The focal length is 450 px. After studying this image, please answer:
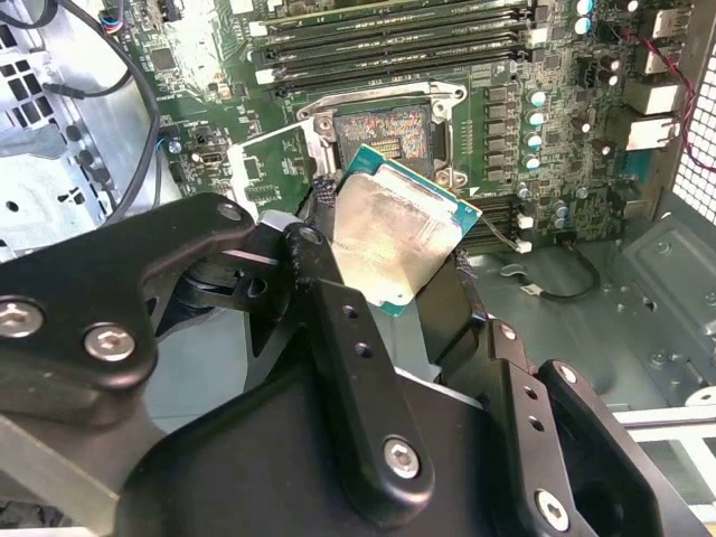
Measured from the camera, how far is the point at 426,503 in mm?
61

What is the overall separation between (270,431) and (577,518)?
0.049m

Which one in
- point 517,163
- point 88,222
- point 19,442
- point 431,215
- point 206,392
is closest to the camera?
point 19,442

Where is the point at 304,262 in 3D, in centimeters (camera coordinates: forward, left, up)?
(10.4, 1.2, 0.1)

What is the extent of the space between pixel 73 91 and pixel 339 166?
0.170 m

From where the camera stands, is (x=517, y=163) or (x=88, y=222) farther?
(x=517, y=163)

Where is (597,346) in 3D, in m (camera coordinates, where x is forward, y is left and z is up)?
(0.250, -0.137, -0.045)

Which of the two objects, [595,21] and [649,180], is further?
[649,180]

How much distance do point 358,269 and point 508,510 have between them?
0.303 feet

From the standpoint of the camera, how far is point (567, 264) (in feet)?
1.007

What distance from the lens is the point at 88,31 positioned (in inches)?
10.20

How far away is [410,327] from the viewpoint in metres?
0.282

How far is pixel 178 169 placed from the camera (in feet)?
0.956

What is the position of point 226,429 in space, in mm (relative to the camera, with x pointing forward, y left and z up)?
(62, 18, -23)

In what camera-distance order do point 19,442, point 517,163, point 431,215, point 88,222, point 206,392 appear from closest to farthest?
point 19,442 → point 431,215 → point 88,222 → point 206,392 → point 517,163

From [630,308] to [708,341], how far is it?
5.7 cm

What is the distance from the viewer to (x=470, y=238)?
0.321m

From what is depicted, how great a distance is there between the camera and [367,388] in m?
0.071

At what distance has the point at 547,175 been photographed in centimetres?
29.2

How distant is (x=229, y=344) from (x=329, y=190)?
188 mm

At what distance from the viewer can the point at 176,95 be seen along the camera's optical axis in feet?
0.876

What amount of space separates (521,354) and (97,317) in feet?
0.306

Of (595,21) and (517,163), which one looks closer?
(595,21)
